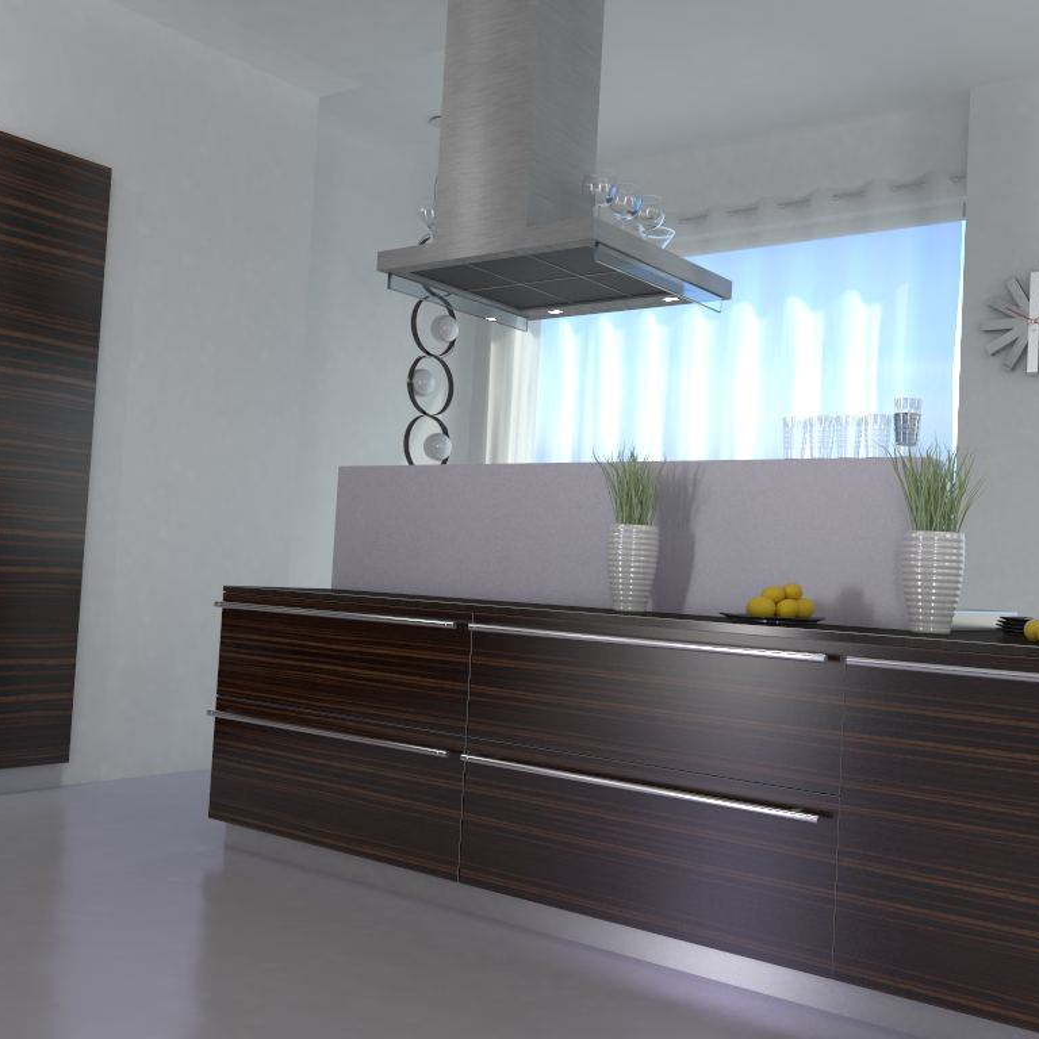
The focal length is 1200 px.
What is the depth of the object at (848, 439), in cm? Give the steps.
Endpoints: (850, 415), (850, 458)
Actual span ≈ 11.7 cm
Span in pixels = 458 - 415 = 43 px
Distance from the camera = focal length * actual span / span in pixels = 1200 * 11.7 / 43 = 326.5 cm
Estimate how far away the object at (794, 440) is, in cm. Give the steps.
Endpoints: (796, 416), (796, 458)
Actual span ≈ 11.7 cm
Span in pixels = 458 - 416 = 42 px
Distance from the camera = focal length * actual span / span in pixels = 1200 * 11.7 / 42 = 334.3 cm
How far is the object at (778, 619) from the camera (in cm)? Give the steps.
Endpoints: (722, 617), (819, 622)
Actual span ≈ 24.9 cm
Span in pixels = sqrt((819 - 722)^2 + (622 - 617)^2) = 97 px
Distance from the camera = focal length * actual span / span in pixels = 1200 * 24.9 / 97 = 308.0 cm
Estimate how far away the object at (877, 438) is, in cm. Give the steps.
Endpoints: (878, 413), (878, 457)
Actual span ≈ 11.7 cm
Span in pixels = 457 - 413 = 44 px
Distance from the camera = focal length * actual span / span in pixels = 1200 * 11.7 / 44 = 319.1 cm
